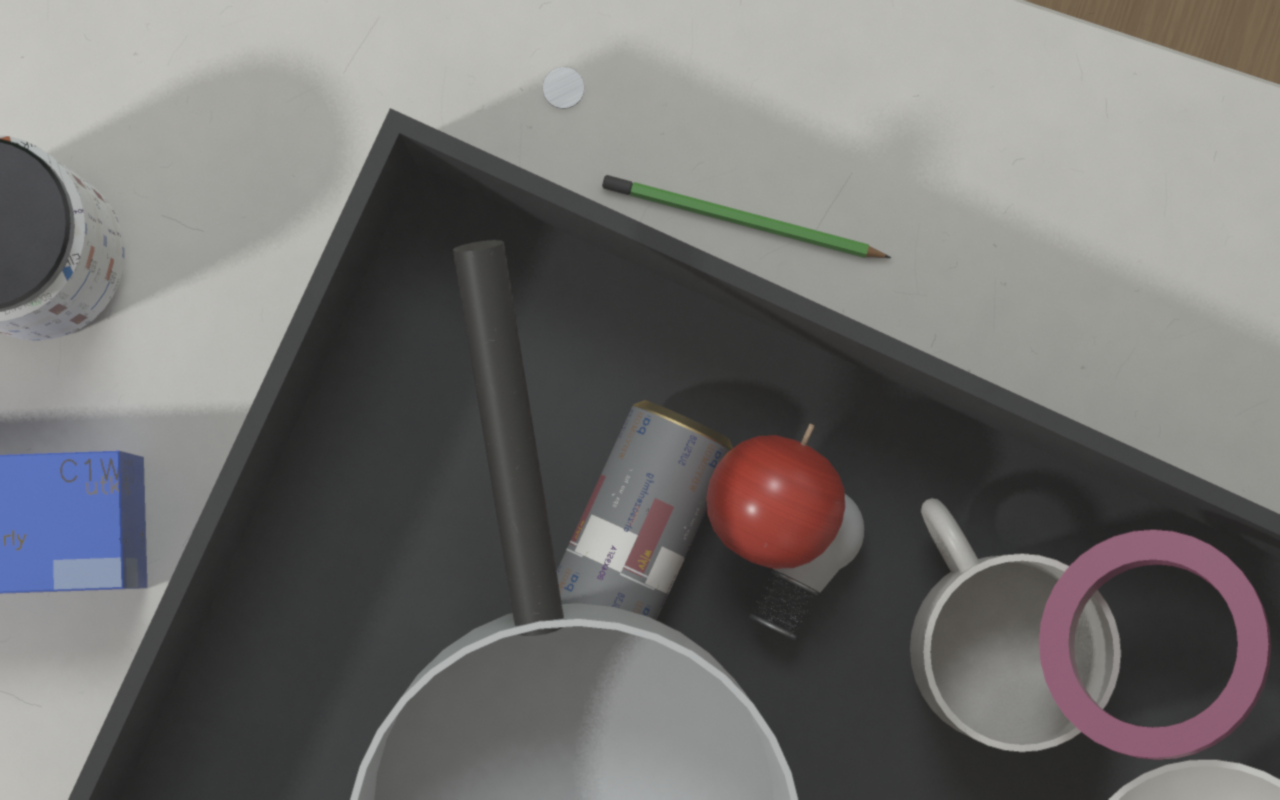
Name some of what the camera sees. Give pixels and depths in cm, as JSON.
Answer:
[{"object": "coin", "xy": [563, 87], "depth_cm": 164.9}, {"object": "can", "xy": [642, 512], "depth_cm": 158.3}]

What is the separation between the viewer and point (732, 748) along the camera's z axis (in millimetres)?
1577

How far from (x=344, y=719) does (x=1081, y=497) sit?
37.4cm

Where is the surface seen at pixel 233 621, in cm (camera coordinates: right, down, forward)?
(-19.8, 10.8, 163.3)

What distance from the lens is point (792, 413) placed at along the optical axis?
1639mm

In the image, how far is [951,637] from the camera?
1629mm

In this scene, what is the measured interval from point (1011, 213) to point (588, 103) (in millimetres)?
214

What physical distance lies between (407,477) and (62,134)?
239 mm

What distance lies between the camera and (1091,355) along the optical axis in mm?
1643

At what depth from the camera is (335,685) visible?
1.632 meters

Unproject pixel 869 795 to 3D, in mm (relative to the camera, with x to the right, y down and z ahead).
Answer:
(111, 192, 1628)

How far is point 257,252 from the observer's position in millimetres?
1646

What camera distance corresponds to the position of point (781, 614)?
5.263 ft

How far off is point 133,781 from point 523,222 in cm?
33.1

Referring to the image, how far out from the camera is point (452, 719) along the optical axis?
157.4 cm
